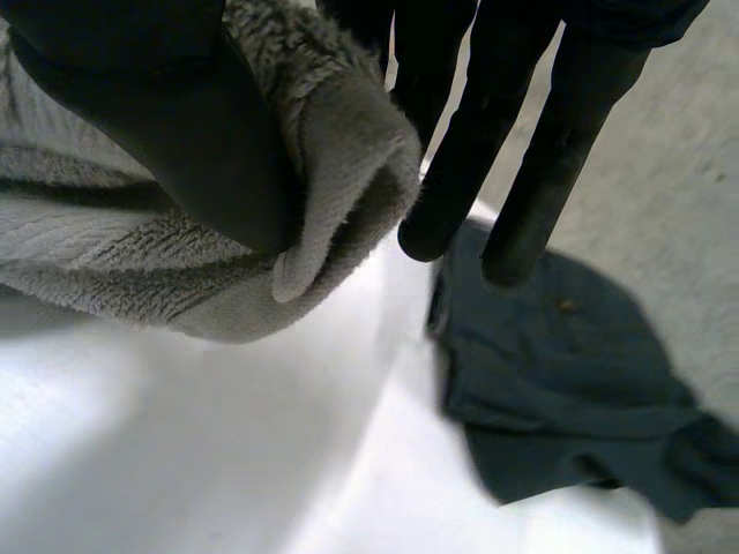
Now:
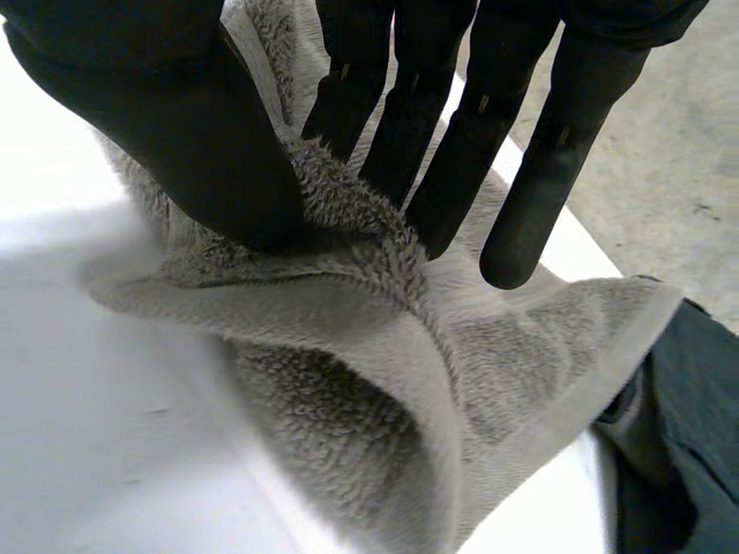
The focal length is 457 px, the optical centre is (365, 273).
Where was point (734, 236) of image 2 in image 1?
hidden
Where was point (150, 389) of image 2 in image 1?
[130, 403]
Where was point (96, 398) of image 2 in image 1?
[105, 416]
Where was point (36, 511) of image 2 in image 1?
[98, 469]
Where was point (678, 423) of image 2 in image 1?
[465, 319]
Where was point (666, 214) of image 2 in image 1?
hidden
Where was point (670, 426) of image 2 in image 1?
[458, 323]
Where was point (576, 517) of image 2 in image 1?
[413, 394]
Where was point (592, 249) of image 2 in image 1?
hidden
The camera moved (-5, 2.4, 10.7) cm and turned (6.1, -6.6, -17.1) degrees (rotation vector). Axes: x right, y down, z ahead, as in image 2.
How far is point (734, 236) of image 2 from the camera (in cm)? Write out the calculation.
Same point in image 1: hidden, so can't triangulate
Depth: about 46.6 cm
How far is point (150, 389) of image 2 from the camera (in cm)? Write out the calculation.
Same point in image 1: (130, 403)
Lens distortion: small
Corrected for the turn = (130, 403) rotated by (-6.1, 6.6, 17.1) degrees = (154, 382)
Disparity in y = 382 - 389 = -7 px, too small to triangulate
Depth: about 10.5 cm
